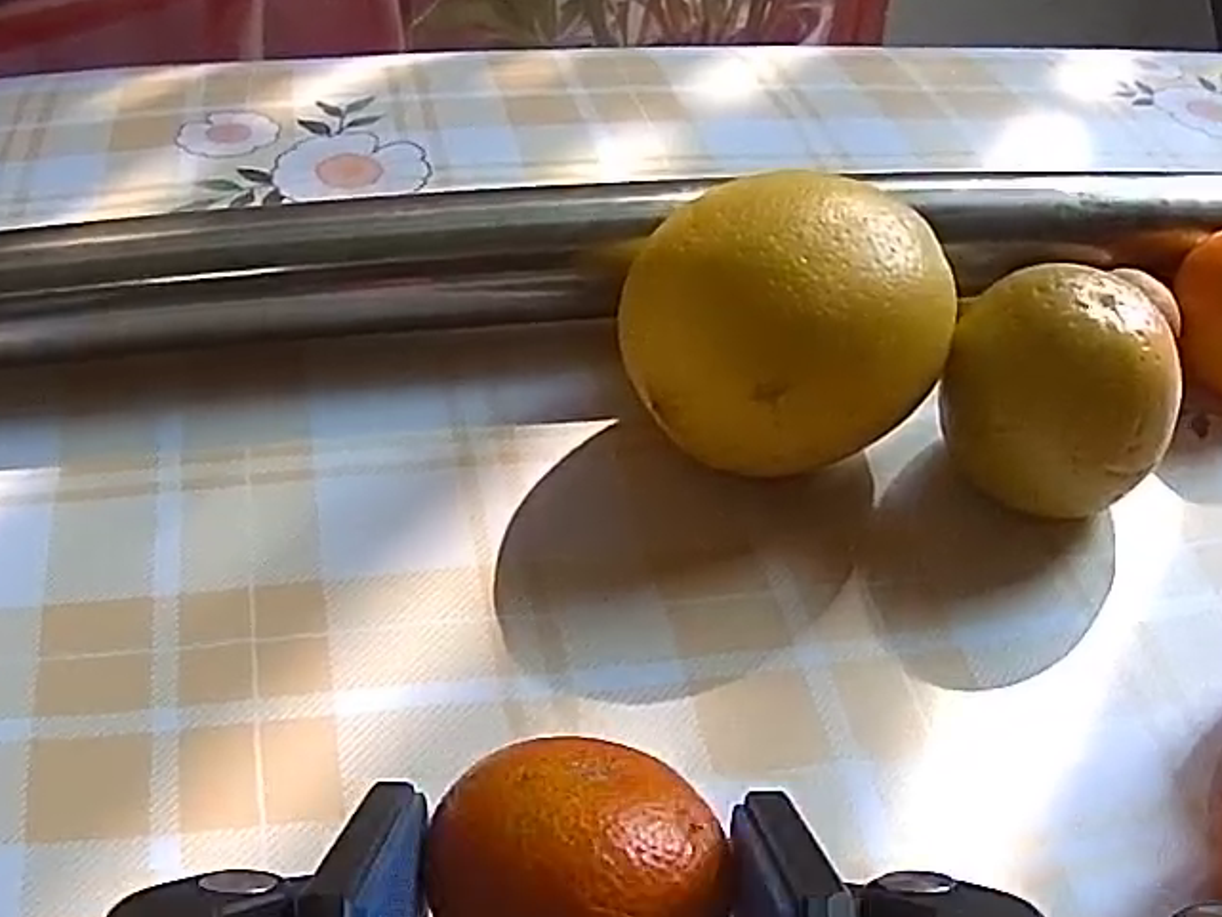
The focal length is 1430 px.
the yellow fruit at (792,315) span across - 5.9 centimeters
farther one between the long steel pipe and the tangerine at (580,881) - The long steel pipe
